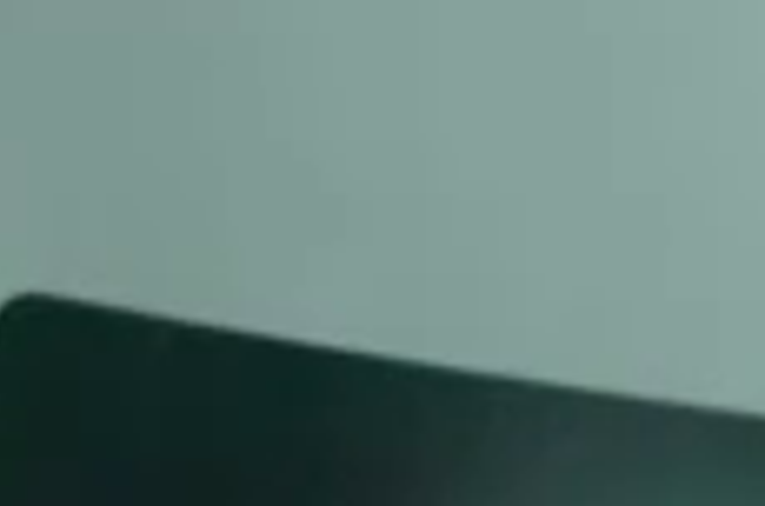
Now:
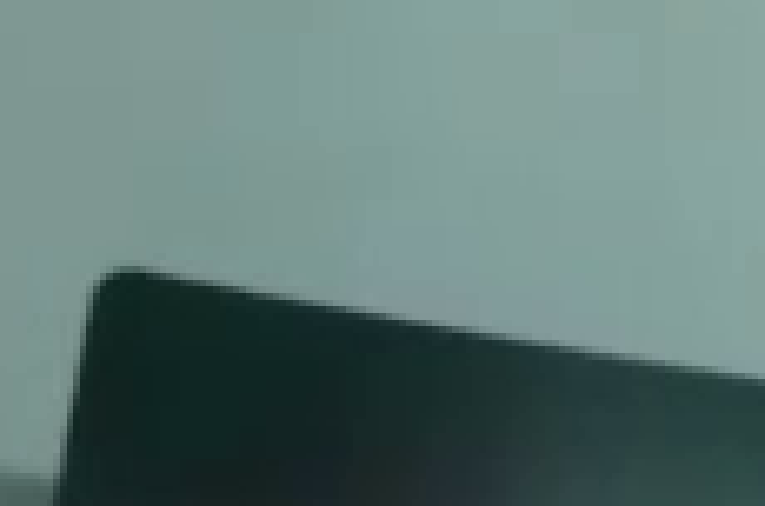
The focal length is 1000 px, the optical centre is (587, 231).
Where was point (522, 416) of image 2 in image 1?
[472, 455]
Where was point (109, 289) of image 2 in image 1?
[11, 313]
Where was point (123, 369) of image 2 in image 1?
[26, 401]
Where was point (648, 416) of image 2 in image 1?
[613, 453]
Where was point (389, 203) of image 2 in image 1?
[332, 220]
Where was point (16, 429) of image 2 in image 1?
out of view
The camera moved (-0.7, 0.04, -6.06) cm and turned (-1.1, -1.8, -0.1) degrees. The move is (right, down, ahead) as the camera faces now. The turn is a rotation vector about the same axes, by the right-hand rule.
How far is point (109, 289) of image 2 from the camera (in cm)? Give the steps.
Match in image 1: (11, 313)
Lens distortion: too large to triangulate
Estimated depth ≈ 51.1 cm
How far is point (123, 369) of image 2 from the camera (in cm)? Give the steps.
Match in image 1: (26, 401)
Lens distortion: too large to triangulate
Estimated depth ≈ 51.8 cm
